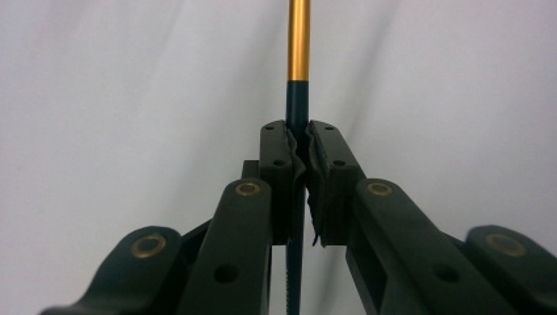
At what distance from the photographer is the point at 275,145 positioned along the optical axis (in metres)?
0.10

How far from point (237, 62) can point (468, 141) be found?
0.402 ft

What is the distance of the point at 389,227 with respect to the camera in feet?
0.21

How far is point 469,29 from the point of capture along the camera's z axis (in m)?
0.13

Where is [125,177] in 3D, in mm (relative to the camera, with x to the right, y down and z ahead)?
(-90, 12, 167)

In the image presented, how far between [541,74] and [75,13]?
25.5 centimetres

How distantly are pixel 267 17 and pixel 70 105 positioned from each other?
132 mm

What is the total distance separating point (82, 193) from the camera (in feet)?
0.56

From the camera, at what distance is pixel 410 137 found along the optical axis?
5.46 inches

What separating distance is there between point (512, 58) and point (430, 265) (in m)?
0.13

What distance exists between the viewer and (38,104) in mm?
179

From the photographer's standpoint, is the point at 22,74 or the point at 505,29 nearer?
the point at 505,29

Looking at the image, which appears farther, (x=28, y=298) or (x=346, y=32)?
(x=28, y=298)

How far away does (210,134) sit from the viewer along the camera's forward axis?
0.516 ft

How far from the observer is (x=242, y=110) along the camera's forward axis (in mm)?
154

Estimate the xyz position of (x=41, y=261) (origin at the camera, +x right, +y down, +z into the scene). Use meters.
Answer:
(-0.148, 0.065, 0.176)

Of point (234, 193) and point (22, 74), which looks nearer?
point (234, 193)

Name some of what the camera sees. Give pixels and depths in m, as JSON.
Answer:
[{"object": "thin stick", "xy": [298, 54], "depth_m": 0.106}]
